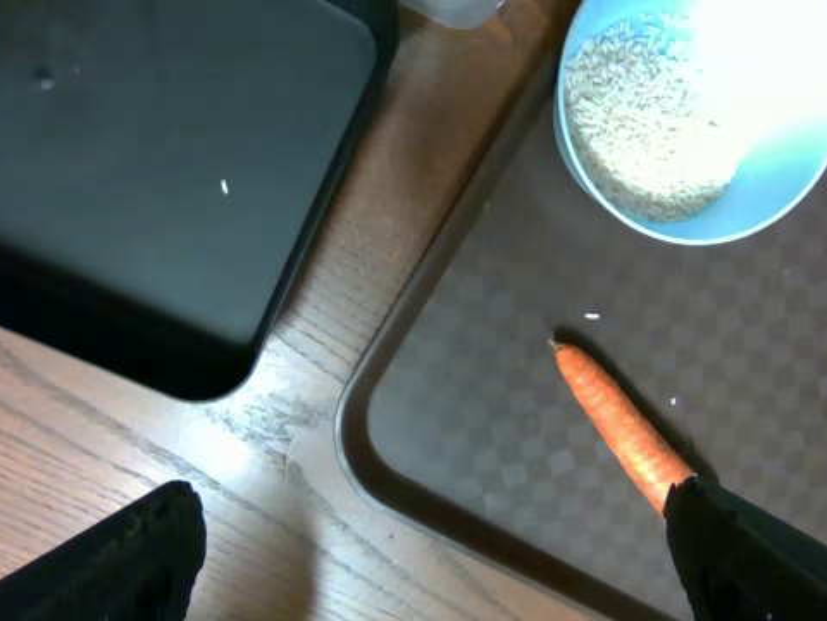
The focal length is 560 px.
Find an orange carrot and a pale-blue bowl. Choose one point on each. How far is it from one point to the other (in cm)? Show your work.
Orange carrot: pixel (622, 425), depth ≈ 26.5 cm
Pale-blue bowl: pixel (705, 114), depth ≈ 25.4 cm
Offset across the image ≈ 14.8 cm
Depth offset = 26.5 − 25.4 = 1.1 cm
Straight-line distance = √(offset across the image² + depth offset²) = √(14.8² + 1.1²) = 14.8 cm
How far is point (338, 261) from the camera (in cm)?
26.5
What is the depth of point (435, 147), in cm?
26.0
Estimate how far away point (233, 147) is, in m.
0.252
